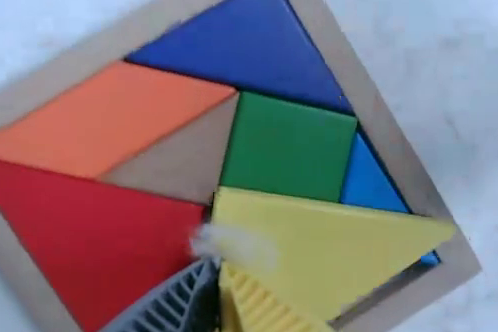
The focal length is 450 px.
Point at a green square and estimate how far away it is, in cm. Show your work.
Pixel: (290, 147)
Opposite edges: (230, 137), (348, 165)
Size in the image = √((348 − 230)² + (165 − 137)²) = 121 px
True size ≈ 3.5 cm
Distance = focal length × true size / size in the image = 450 × 3.5 / 121 = 13.0 cm
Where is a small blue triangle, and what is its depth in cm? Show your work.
Pixel: (365, 177)
Opposite edges: (341, 199), (383, 173)
Size in the image = √((383 − 341)² + (199 − 173)²) = 49 px
True size ≈ 1.5 cm
Distance = focal length × true size / size in the image = 450 × 1.5 / 49 = 13.8 cm
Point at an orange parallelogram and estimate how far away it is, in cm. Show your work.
Pixel: (96, 117)
Opposite edges: (80, 83), (125, 160)
Size in the image = √((125 − 80)² + (160 − 83)²) = 89 px
True size ≈ 2.5 cm
Distance = focal length × true size / size in the image = 450 × 2.5 / 89 = 12.6 cm
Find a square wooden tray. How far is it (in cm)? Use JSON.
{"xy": [176, 19], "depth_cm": 12.6}
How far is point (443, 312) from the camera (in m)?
0.147
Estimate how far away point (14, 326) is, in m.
0.137
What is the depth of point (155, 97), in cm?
12.7
